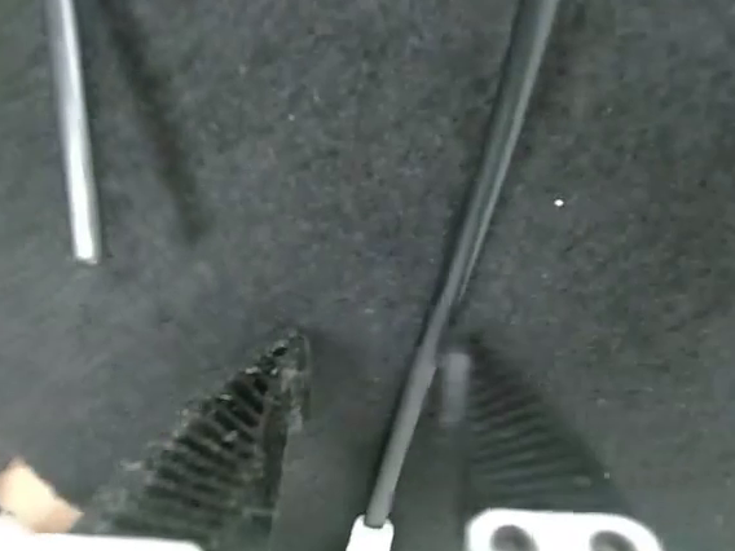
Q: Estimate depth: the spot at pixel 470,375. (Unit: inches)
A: roughly 4.3in
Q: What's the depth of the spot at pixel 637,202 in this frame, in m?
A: roughly 0.108m
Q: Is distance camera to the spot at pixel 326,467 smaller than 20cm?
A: yep
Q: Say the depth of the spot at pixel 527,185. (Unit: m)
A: roughly 0.106m
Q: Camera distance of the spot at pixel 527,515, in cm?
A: roughly 7.8cm
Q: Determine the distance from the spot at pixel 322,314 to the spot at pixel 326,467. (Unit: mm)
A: roughly 40mm
